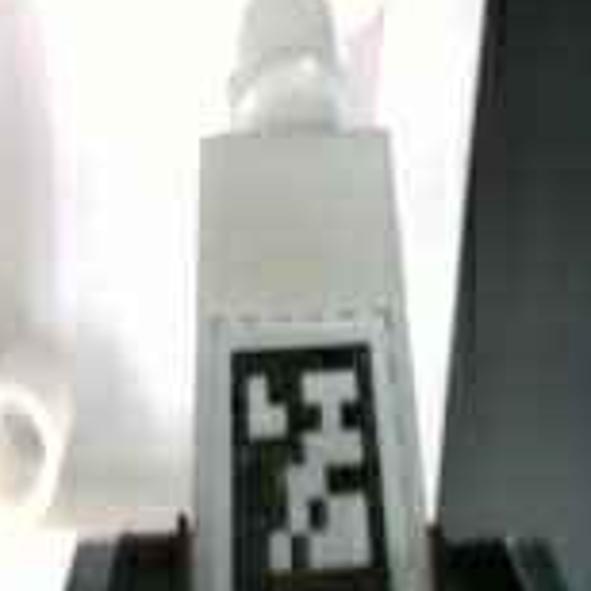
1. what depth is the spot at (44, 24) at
About 21.2 cm from the camera.
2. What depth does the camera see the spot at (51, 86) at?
21.7 cm or so.
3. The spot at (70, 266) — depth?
That's 23.0 cm.
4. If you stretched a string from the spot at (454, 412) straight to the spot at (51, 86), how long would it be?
Just about 17.9 cm.
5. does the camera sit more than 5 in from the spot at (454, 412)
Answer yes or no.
Yes
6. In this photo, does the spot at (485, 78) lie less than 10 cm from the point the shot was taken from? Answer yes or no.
No
